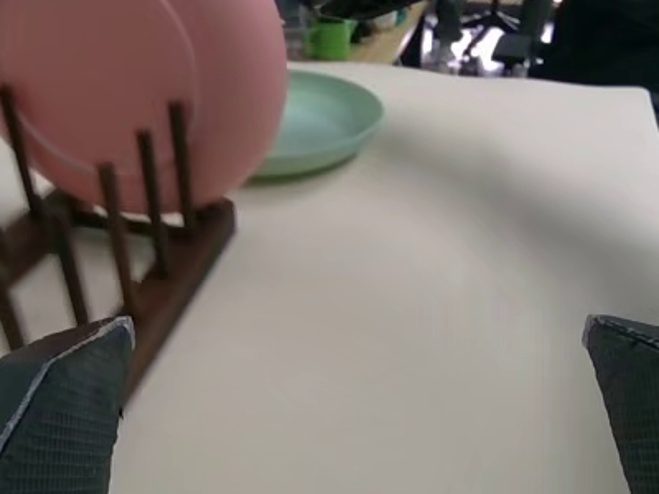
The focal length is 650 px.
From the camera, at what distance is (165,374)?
293mm

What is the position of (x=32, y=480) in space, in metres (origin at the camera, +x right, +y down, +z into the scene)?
(-0.031, 0.024, 0.065)

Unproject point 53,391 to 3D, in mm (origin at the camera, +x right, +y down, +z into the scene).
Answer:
(-31, 16, 72)

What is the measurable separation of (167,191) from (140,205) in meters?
0.028

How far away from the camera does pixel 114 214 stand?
0.956 feet

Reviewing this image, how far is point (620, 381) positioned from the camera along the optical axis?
0.305 feet

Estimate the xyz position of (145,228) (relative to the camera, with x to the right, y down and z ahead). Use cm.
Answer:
(-11.2, -1.1, 39.3)

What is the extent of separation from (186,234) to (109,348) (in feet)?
0.916

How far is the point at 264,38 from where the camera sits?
0.317 m

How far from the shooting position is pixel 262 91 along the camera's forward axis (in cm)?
32.9

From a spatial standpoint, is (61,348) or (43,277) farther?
(43,277)

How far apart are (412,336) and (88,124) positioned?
209mm

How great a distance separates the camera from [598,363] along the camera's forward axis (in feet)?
0.327

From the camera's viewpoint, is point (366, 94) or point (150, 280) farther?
point (366, 94)

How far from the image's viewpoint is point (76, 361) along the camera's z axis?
3.14 inches

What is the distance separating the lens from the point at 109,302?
1.110ft

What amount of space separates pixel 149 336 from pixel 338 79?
368 millimetres

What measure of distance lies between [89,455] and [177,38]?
0.267m

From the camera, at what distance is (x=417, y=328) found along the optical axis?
1.070 ft

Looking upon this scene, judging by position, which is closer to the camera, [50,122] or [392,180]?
[50,122]

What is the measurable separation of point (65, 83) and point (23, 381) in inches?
12.23

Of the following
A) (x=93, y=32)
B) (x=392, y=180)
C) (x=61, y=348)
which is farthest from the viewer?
(x=392, y=180)

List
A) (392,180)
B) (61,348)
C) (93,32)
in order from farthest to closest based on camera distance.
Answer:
(392,180) → (93,32) → (61,348)
